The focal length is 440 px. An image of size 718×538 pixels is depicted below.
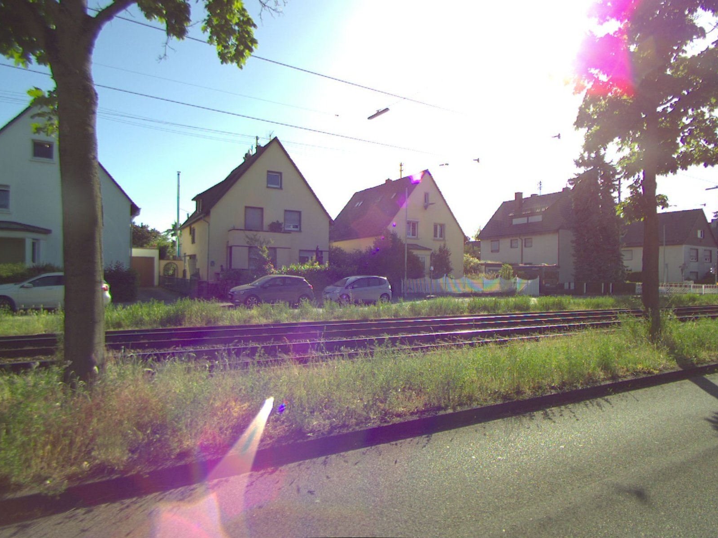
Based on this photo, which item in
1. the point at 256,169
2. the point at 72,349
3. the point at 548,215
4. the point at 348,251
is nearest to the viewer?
the point at 72,349

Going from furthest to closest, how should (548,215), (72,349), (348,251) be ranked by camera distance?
1. (548,215)
2. (348,251)
3. (72,349)

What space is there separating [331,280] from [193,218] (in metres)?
15.6

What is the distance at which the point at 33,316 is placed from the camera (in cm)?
1053

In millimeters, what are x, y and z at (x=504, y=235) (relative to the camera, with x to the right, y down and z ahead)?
(17508, -3897, 53268)

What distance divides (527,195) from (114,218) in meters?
46.2

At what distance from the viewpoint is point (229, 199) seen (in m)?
29.7

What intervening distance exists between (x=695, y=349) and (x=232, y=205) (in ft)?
88.4

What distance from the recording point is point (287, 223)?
31775 mm

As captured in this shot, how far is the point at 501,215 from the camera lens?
55.7 metres

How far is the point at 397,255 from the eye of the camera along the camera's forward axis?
2957cm

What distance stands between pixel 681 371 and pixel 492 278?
91.1ft

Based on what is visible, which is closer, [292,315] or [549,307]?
[292,315]

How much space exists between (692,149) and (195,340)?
11251 mm

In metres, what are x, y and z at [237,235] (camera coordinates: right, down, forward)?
(-7.92, -2.10, 28.77)

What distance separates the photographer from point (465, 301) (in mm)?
17955

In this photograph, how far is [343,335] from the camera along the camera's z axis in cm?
965

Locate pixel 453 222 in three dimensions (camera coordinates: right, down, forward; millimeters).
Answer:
(8563, -4084, 39962)

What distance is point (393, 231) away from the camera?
1239 inches

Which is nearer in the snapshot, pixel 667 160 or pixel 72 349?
pixel 72 349

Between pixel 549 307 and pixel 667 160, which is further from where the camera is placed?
pixel 549 307

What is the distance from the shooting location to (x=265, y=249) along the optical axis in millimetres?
26653

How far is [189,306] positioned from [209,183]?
75.0 feet
